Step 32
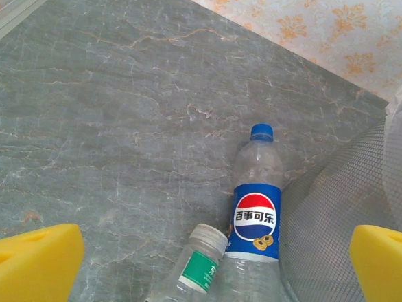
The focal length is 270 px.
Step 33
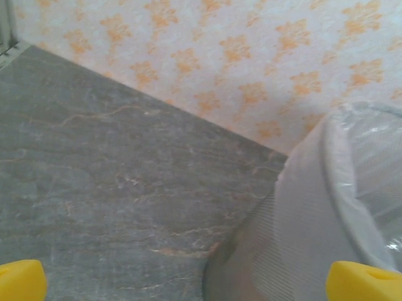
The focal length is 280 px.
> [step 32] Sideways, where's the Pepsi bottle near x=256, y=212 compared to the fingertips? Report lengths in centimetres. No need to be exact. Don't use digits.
four centimetres to the right
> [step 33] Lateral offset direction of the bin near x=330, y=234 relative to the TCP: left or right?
right
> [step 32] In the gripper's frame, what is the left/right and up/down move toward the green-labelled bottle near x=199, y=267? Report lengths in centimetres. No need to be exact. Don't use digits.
two centimetres to the left, then sixteen centimetres down
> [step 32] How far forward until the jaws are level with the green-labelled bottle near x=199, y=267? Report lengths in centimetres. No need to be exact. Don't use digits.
eleven centimetres
